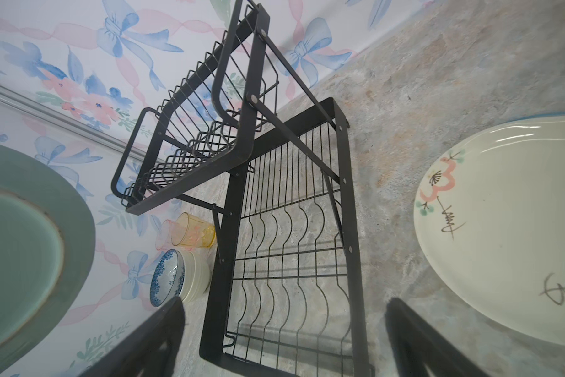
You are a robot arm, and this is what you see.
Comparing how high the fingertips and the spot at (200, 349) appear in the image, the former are higher.
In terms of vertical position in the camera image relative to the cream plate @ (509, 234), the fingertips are further down.
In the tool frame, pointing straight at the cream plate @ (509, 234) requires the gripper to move down.
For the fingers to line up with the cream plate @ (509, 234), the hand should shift 24 cm right.
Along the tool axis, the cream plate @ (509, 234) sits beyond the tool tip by 11 cm.
